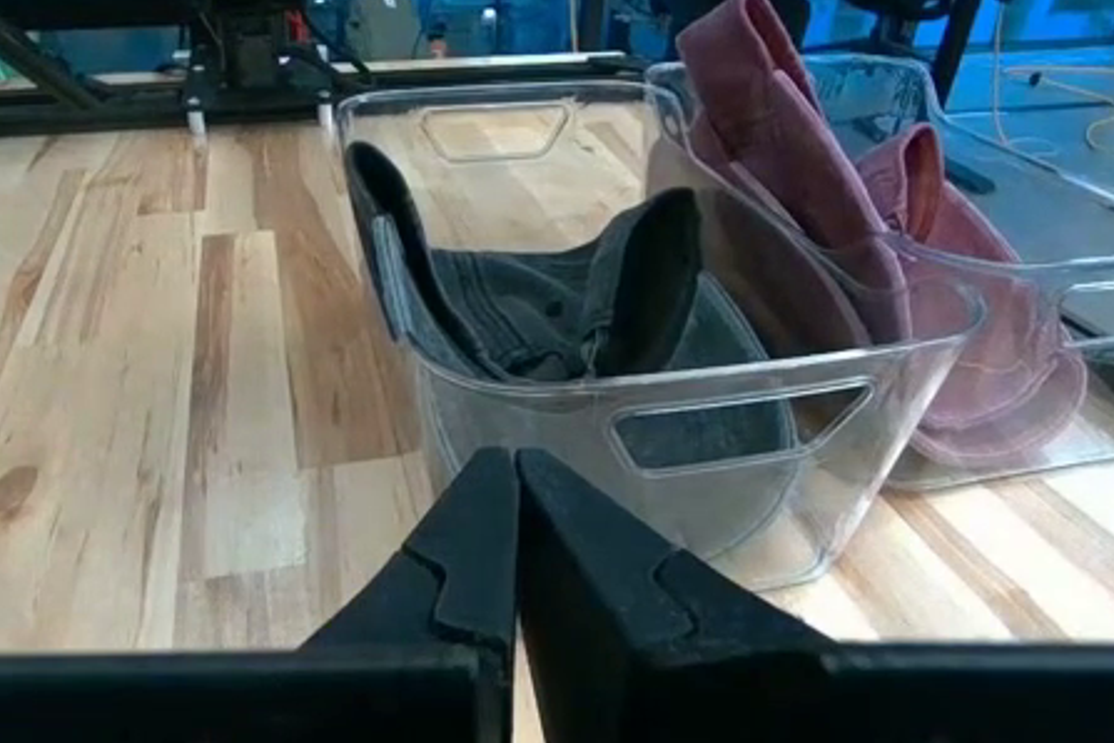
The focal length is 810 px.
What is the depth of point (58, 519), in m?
0.301
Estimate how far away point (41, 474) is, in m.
0.321
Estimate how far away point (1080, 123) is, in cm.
351.2
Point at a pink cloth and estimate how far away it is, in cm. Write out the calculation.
Location: (1010, 397)
Opposite edges: (715, 9), (1041, 444)
Size in pixels = √((1041 − 715)² + (444 − 9)²) = 544 px
Real size ≈ 22.7 cm
Depth = focal length × real size / size in pixels = 810 × 22.7 / 544 = 33.8 cm
